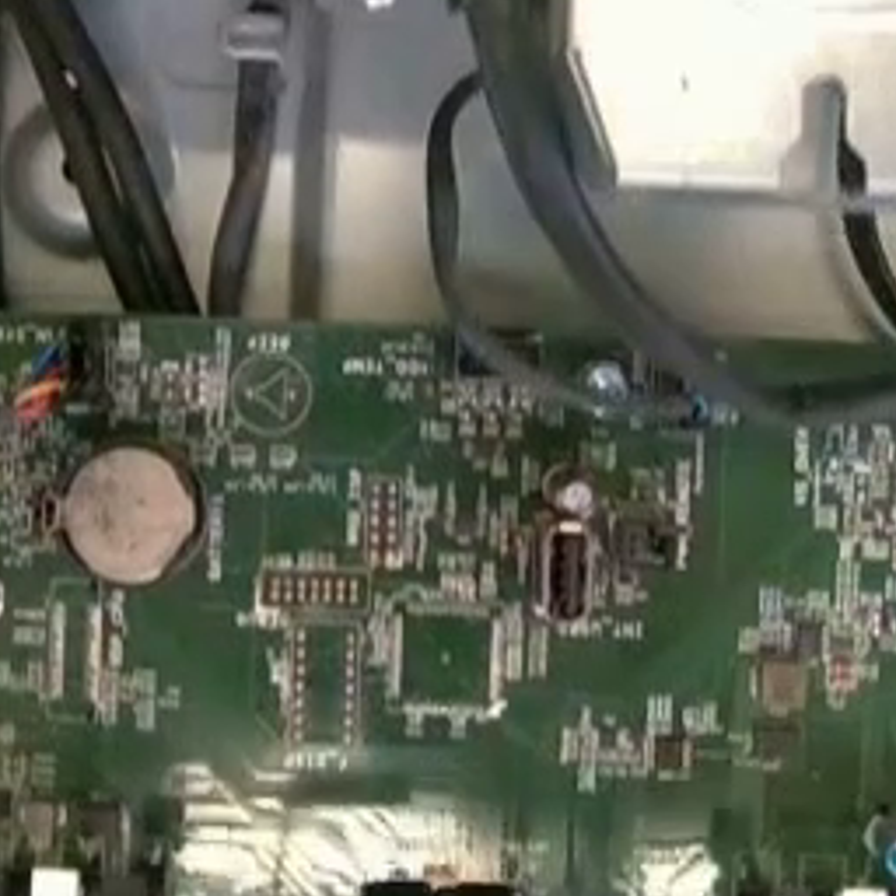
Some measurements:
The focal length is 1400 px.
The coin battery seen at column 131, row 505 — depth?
~20.7 cm
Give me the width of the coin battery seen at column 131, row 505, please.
~2.0 cm
